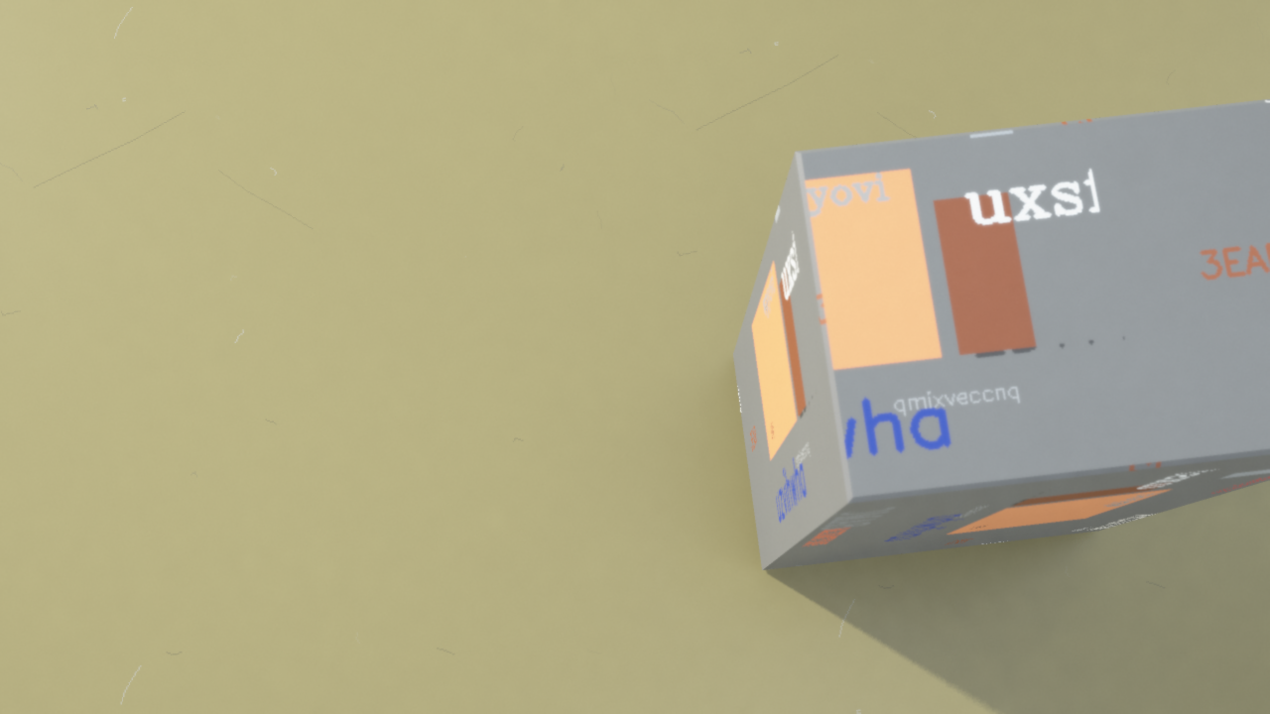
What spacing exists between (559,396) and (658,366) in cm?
2.9

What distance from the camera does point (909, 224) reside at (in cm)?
22.8

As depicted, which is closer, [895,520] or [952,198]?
[952,198]

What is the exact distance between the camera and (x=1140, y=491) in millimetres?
261

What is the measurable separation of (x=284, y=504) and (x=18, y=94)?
14.5cm

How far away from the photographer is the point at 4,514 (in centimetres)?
37.3

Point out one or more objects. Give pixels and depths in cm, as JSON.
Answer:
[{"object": "box", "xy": [1009, 333], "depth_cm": 22.4}]

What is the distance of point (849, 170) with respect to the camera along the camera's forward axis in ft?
0.75

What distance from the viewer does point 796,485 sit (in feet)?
0.92

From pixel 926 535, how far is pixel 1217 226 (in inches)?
4.30

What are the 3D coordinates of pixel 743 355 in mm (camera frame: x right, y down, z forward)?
(28, 0, 353)

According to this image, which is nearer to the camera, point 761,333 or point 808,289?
point 808,289

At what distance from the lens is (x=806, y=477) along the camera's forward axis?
263 millimetres

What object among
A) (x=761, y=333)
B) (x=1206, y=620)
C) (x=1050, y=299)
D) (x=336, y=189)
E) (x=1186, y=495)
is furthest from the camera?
(x=336, y=189)

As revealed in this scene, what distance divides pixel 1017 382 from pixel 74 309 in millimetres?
273

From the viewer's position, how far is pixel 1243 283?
225 mm

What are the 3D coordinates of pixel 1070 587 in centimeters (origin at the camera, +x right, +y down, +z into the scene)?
(11.6, 6.1, 36.8)

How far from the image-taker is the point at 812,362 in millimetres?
239
